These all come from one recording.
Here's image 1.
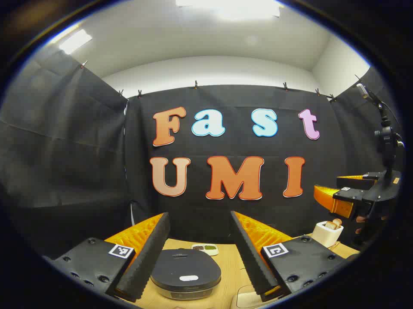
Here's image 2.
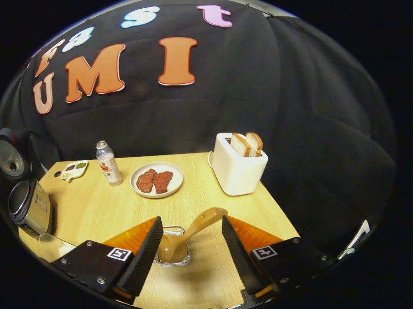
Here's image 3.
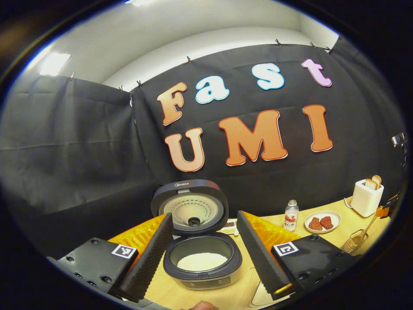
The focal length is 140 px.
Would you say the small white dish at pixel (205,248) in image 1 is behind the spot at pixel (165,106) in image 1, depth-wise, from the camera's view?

no

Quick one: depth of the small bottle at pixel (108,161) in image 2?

Around 377 millimetres.

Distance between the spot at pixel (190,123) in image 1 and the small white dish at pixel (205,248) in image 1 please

Somewhere around 973 millimetres.

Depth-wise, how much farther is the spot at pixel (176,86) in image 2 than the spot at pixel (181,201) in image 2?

Roughly 116 millimetres farther from the camera.

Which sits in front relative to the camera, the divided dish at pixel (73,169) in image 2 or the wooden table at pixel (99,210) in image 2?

Going with the wooden table.

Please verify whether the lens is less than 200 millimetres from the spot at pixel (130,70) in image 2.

no

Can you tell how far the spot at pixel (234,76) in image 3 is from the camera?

Depth: 743 millimetres.

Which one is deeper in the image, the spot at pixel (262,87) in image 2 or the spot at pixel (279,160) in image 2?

The spot at pixel (279,160) in image 2 sits farther back.

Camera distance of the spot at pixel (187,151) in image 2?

715 millimetres from the camera.

